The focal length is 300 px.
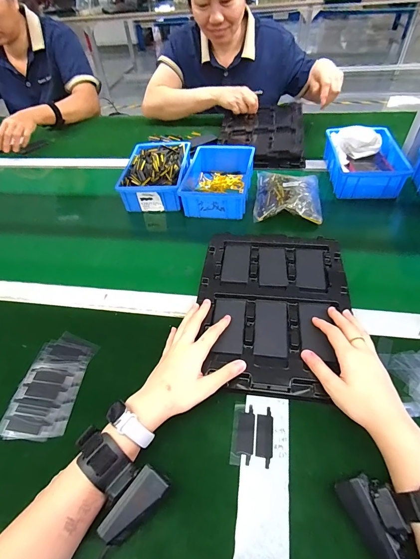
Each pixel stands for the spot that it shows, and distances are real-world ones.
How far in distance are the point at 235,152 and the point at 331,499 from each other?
0.669 meters

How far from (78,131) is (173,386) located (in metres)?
0.992

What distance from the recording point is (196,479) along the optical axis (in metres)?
0.325

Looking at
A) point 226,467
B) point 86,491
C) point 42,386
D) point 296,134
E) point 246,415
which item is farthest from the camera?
point 296,134

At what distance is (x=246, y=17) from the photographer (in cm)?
88.1

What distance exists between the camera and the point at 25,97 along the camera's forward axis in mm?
1153

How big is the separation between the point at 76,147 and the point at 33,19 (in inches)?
21.28

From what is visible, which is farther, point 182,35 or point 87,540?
point 182,35

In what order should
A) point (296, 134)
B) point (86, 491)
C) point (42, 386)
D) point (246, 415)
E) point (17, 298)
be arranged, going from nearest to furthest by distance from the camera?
point (86, 491)
point (246, 415)
point (42, 386)
point (17, 298)
point (296, 134)

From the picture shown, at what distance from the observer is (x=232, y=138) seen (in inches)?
32.23

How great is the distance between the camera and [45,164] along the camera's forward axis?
33.61 inches

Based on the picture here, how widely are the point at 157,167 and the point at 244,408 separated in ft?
1.751

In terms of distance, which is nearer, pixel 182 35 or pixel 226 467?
pixel 226 467

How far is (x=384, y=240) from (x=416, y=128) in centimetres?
24.4

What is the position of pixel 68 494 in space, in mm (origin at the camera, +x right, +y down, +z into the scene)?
(-134, 204, 283)

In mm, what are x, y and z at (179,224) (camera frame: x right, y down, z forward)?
(-67, -121, 666)

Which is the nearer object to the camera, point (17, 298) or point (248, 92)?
point (17, 298)

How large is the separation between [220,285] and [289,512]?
0.945 feet

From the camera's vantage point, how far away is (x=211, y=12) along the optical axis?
790 millimetres

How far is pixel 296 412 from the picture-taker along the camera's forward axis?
362 millimetres

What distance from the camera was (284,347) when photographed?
1.293ft

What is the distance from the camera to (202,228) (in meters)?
0.650

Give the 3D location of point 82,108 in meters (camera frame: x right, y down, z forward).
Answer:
(-0.431, -0.580, 1.014)
